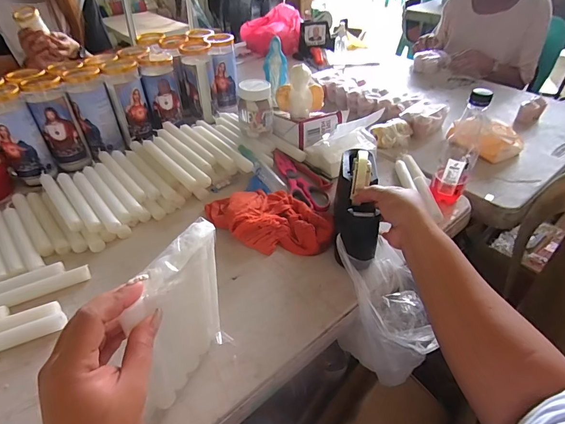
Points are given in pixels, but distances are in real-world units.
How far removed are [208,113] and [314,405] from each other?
2.536 feet

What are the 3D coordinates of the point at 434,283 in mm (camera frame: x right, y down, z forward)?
(168, 79, 400)

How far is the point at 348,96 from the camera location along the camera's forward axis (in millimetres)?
951

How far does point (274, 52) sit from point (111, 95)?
373mm

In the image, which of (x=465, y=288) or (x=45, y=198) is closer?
(x=465, y=288)

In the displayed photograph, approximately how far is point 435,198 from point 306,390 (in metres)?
0.55

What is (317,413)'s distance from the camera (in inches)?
33.63

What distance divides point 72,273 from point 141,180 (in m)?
0.21

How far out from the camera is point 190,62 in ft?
2.76

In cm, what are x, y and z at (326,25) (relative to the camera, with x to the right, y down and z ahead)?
(15.8, -67.8, 132.5)

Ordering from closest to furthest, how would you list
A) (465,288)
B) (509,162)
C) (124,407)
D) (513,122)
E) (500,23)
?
(124,407)
(465,288)
(509,162)
(513,122)
(500,23)

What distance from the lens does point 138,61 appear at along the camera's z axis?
0.78 m

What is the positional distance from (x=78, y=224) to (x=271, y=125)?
1.393 feet

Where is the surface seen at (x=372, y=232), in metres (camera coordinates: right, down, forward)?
(0.133, 0.031, 0.534)

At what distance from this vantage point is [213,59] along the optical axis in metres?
0.88

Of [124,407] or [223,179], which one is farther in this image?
[223,179]

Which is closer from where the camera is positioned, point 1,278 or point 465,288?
point 465,288

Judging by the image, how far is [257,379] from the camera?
1.394 ft

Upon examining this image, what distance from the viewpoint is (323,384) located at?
2.920ft

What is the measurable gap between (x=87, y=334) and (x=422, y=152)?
820mm

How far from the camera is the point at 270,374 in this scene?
1.419ft

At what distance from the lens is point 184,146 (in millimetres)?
718

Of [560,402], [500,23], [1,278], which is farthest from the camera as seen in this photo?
[500,23]
